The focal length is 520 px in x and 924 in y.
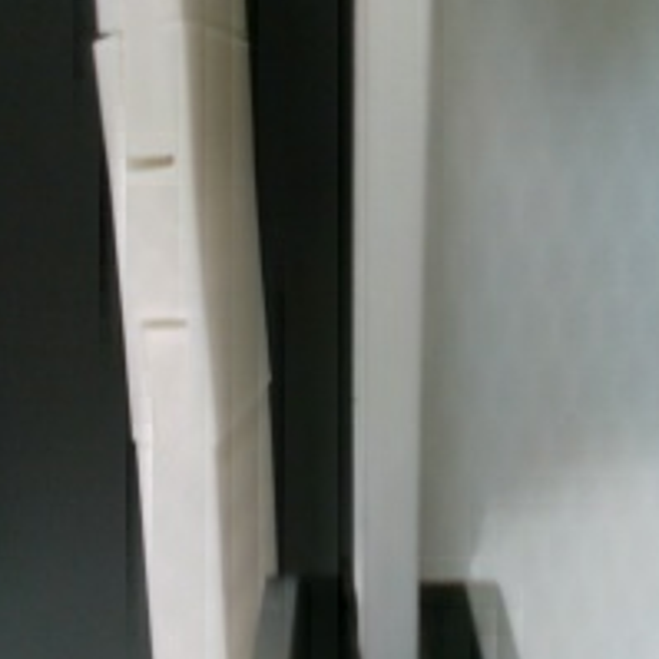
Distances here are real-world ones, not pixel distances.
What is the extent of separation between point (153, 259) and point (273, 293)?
32 mm

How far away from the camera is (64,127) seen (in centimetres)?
15.2

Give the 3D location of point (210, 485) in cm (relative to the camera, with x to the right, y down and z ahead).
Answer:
(-2.7, 2.0, 11.9)

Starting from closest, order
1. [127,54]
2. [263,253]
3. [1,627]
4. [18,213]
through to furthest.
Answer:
[127,54]
[263,253]
[18,213]
[1,627]

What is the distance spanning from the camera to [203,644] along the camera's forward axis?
0.409 ft

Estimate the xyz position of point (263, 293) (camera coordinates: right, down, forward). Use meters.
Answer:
(-0.017, -0.005, 0.138)

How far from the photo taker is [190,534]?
0.400 ft

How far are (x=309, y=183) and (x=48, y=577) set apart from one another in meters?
0.12

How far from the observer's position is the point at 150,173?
113mm

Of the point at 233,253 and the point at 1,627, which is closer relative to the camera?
the point at 233,253

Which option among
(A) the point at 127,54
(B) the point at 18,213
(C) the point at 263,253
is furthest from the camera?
(B) the point at 18,213

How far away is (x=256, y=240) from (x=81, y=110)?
0.06 meters

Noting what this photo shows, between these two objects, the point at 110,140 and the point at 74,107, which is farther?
the point at 74,107

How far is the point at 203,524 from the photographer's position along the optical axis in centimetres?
12.1

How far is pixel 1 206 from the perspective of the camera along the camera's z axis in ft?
0.53

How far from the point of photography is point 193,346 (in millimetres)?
116

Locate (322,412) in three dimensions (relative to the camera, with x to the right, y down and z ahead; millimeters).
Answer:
(-2, 12, 138)

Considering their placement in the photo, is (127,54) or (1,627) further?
(1,627)

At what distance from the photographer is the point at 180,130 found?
0.11 m

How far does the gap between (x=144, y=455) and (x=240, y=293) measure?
30 millimetres

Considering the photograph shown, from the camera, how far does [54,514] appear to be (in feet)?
0.56
